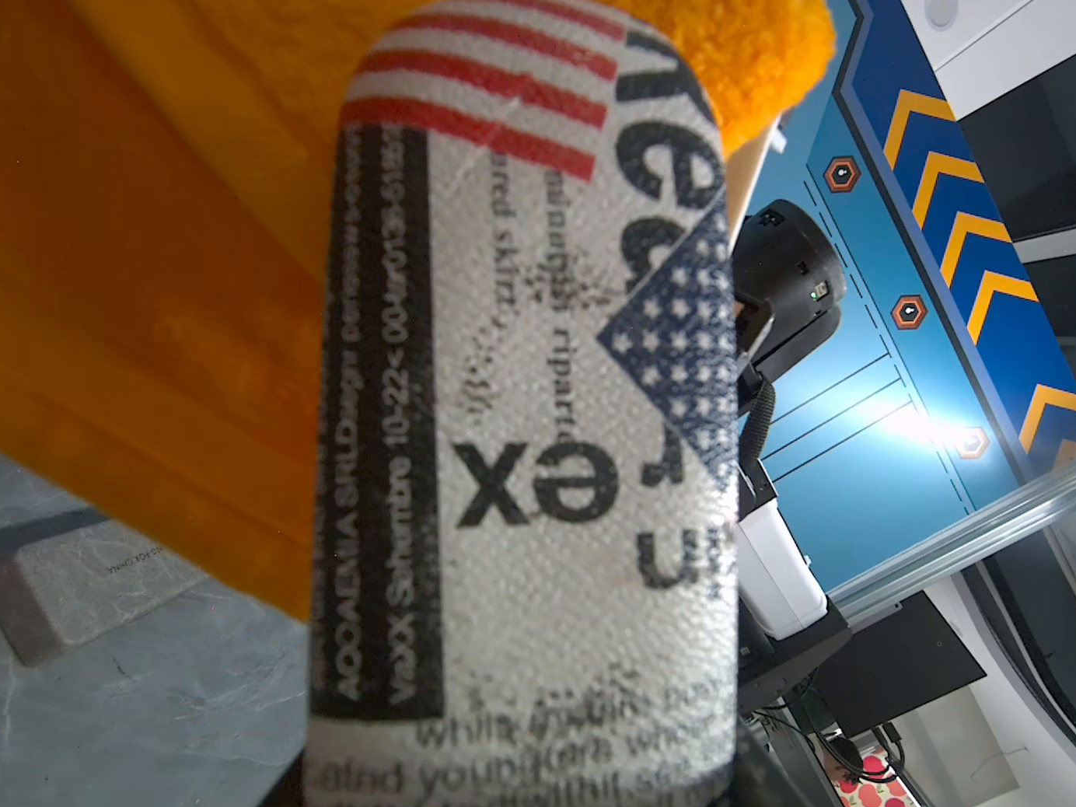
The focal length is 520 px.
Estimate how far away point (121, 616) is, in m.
0.344
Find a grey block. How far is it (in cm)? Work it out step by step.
Position in the image: (78, 582)
Edges: (70, 531), (113, 628)
Apparent span = √((113 − 70)² + (628 − 531)²) = 106 px
True span ≈ 6.5 cm
Distance = focal length × true span / apparent span = 520 × 6.5 / 106 = 31.9 cm
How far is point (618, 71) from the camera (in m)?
0.072
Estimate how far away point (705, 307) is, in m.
0.073
